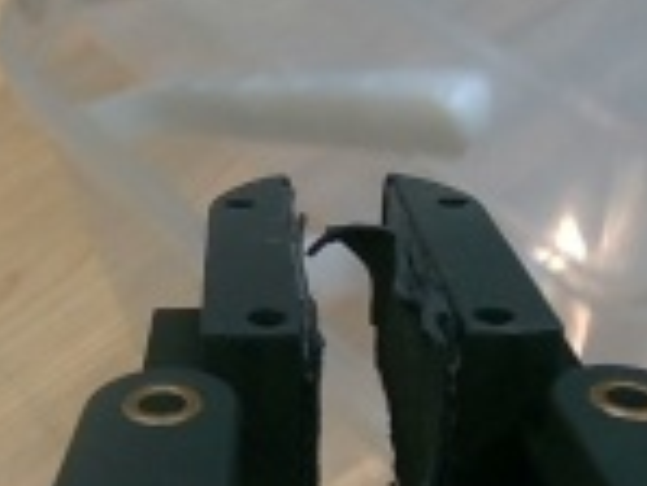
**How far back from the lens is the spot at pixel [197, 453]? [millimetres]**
approximately 71 millimetres

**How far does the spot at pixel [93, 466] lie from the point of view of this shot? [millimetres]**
approximately 69 millimetres

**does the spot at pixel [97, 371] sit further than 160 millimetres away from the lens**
yes

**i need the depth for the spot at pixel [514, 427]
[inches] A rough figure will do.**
approximately 3 inches

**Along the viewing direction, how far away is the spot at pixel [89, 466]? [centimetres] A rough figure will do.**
approximately 7 centimetres

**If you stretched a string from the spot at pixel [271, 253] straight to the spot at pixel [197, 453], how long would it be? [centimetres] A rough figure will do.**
approximately 3 centimetres

